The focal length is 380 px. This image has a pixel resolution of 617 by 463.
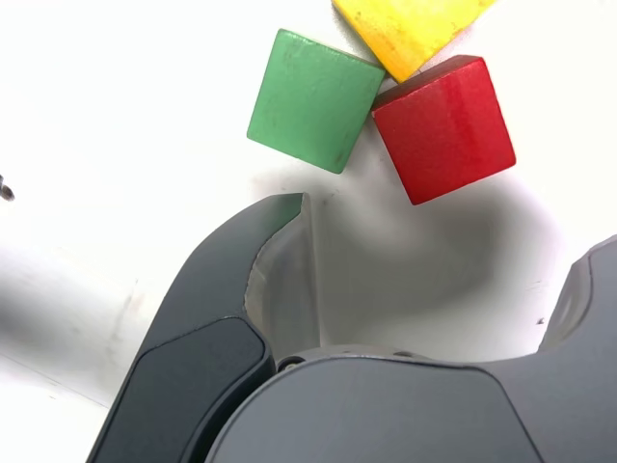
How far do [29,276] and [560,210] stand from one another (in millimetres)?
309

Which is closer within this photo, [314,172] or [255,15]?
[255,15]

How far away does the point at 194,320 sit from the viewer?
7.6 centimetres

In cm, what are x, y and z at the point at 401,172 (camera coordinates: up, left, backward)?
(2.2, -3.6, -14.1)

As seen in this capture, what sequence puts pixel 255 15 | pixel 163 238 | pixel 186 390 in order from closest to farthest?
pixel 186 390 → pixel 255 15 → pixel 163 238

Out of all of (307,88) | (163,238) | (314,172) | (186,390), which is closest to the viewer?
(186,390)

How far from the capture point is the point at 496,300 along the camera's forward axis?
0.669ft

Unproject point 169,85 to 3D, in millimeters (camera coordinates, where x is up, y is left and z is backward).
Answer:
(69, 64, -177)

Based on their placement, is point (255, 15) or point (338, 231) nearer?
point (255, 15)

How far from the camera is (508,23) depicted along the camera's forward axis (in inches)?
5.85

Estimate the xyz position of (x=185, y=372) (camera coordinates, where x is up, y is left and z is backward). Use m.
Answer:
(-0.025, 0.021, -0.066)

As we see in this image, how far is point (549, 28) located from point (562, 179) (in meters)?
0.07

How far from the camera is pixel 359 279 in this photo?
0.21 meters

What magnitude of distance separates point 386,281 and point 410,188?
0.08m

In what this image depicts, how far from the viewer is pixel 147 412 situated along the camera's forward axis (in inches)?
2.42

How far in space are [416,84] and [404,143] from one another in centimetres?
2.3

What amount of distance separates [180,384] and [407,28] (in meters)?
0.13

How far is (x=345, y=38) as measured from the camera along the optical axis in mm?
159

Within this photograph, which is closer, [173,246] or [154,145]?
[154,145]

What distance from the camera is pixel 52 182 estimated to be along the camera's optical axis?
208mm

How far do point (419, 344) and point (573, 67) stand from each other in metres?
0.16

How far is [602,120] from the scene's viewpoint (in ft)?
0.52

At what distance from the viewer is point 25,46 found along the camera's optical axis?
0.18 m
